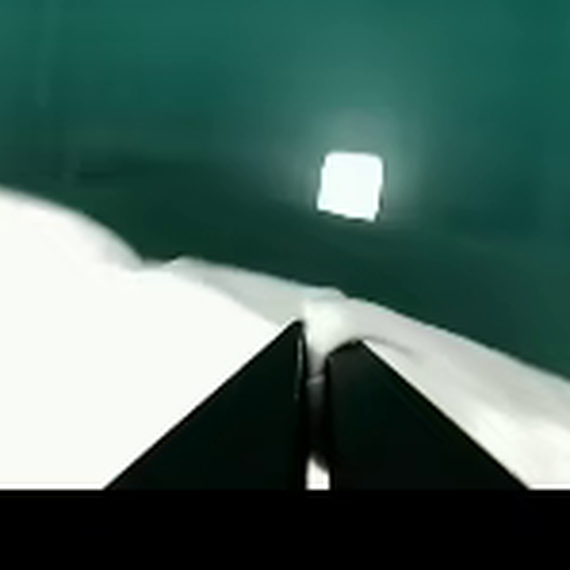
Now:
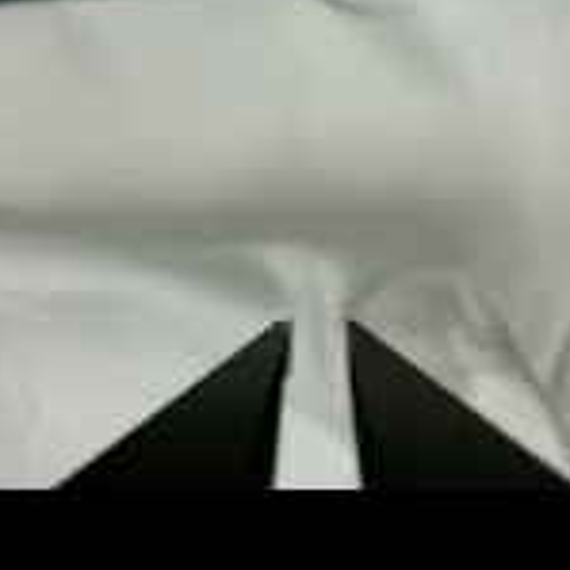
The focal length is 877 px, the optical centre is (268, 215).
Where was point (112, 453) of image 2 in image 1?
on the gripper
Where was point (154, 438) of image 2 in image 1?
on the gripper
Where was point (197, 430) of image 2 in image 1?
on the gripper
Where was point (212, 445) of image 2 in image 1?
on the gripper
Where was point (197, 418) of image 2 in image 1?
on the gripper
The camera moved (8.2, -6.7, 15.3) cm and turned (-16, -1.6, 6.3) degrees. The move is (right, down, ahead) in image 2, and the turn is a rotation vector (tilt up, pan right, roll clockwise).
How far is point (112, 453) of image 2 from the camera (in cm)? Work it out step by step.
Match in image 1: it moves with the camera, so can't triangulate
Estimated depth ≈ 11.3 cm
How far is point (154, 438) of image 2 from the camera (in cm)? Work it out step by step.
Match in image 1: it moves with the camera, so can't triangulate
Estimated depth ≈ 11.7 cm
